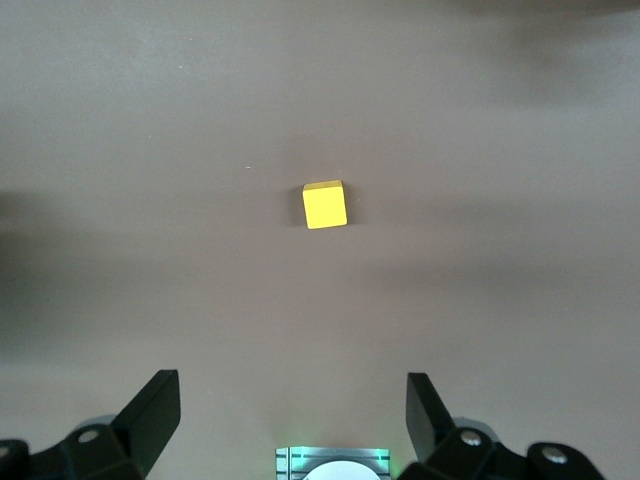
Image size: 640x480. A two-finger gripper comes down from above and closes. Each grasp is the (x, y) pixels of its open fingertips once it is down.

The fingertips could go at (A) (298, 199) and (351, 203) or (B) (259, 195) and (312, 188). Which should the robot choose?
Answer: A

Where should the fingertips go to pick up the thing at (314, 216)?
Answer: [[298, 205], [351, 199]]

